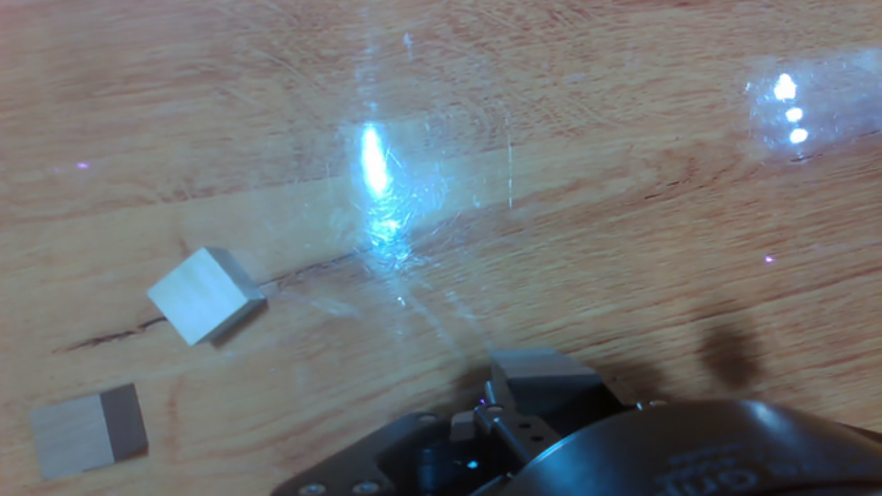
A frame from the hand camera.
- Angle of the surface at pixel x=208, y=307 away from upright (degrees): 89
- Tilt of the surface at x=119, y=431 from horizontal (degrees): 90
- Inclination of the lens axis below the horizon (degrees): 88
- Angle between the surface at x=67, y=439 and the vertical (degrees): 88
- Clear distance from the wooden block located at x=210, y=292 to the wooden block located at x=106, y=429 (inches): 1.6
